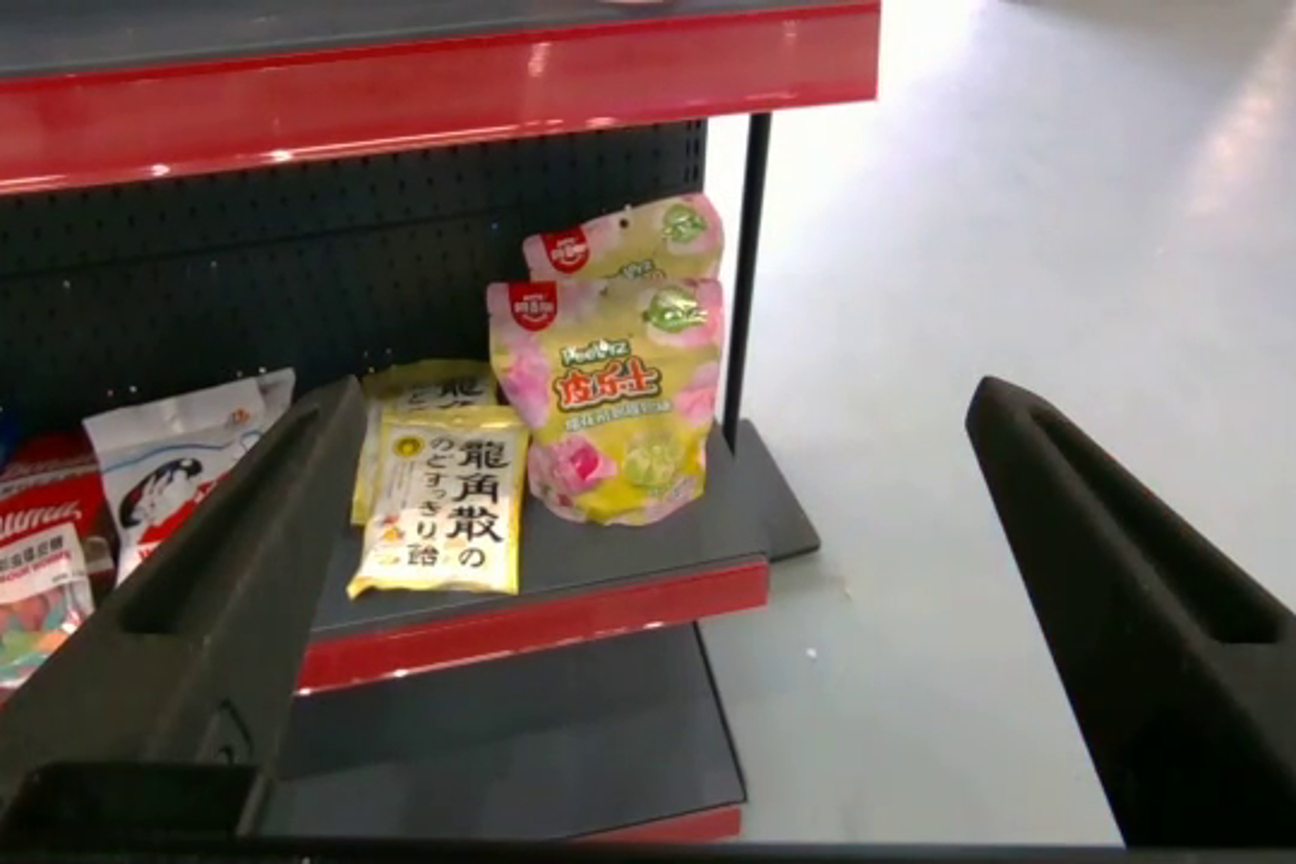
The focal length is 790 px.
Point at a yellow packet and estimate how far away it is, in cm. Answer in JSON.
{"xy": [442, 531], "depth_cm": 63.1}
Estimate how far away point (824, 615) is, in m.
1.16
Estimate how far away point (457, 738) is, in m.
0.95
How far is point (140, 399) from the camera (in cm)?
76.4
